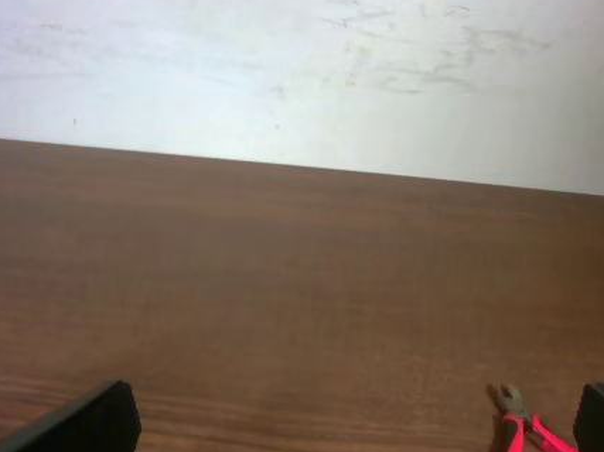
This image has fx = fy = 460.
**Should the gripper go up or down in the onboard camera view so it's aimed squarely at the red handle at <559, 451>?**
Down

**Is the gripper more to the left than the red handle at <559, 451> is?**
Yep

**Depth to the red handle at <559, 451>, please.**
10.8 inches

